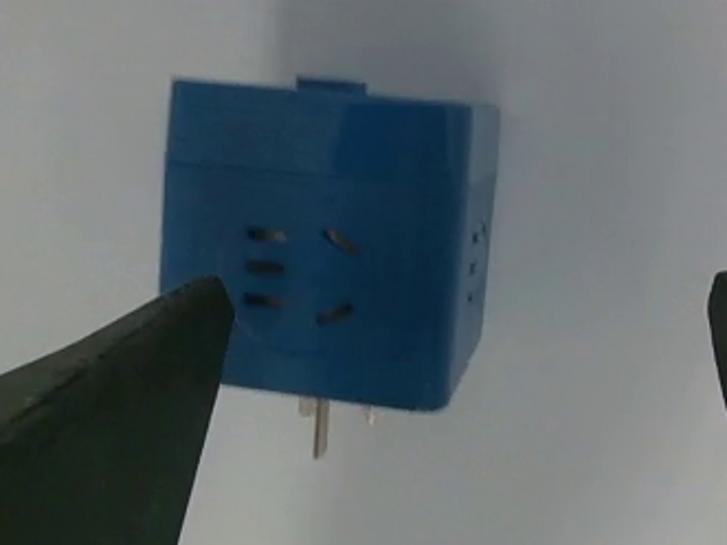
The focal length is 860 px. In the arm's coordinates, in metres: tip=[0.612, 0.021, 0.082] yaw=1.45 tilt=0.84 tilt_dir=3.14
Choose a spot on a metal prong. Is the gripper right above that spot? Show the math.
Metal prong: at (319, 455)
Going straight down, the gripper lands at: (476, 282)
Error right in the picture ~ -0.046 m
Error up in the picture ~ -0.051 m
Picture right, in the arm's axes = (cos(yaw), sin(yaw)) = (cos(1.45), sin(1.45)) = (0.121, 0.993)
Picture up, in the arm's axes = (-sin(yaw), cos(yaw)) = (-0.993, 0.121)
Move = error right * picture right + error up * picture up = -0.046 * (0.121, 0.993) + (-0.051) * (-0.993, 0.121) = (0.045, -0.052) m
Target = tip + move = (0.612, 0.021) + (0.045, -0.052) = (0.657, -0.031) m
Distance to move = sqrt(0.045**2 + (-0.052)**2) = 0.069 m
Lined up (within 0.02 m)? 0.069 >= 0.02, so no
